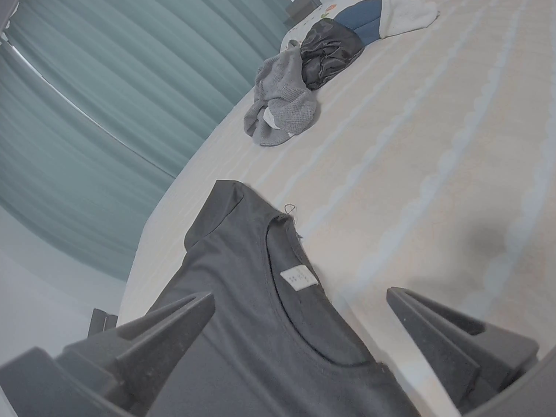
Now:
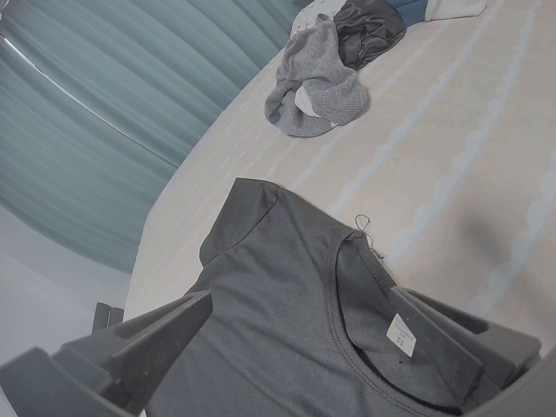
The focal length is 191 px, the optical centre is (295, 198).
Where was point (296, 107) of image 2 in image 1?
[264, 122]
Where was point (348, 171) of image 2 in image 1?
[293, 169]
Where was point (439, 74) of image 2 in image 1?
[374, 86]
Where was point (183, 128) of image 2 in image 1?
[180, 140]
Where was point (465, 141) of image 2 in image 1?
[378, 137]
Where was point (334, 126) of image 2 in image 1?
[291, 136]
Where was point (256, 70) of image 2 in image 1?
[248, 87]
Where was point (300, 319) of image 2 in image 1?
[246, 279]
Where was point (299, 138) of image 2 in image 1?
[266, 147]
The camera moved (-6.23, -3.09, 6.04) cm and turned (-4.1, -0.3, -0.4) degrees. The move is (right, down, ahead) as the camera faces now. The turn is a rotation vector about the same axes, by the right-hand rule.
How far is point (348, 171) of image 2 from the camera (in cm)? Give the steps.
Match in image 1: (293, 169)
Lens distortion: small
Without the rotation = (293, 169) rotated by (4.1, 0.3, 0.4) degrees = (294, 155)
Disparity in x = 294 - 348 = -54 px
Pixels from centre = 294 - 295 = -1 px
Depth = (focal length * move right - pixels from centre * move ahead) / disparity = (191 * (-6.23) - (-1) * 6.04) / (-54) = (-1189.93 - (-6.04)) / (-54) = -1183.89 / (-54) = 21.9 cm
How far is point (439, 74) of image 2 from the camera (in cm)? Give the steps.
Match in image 1: (374, 86)
Lens distortion: too large to triangulate
Depth ≈ 18.5 cm
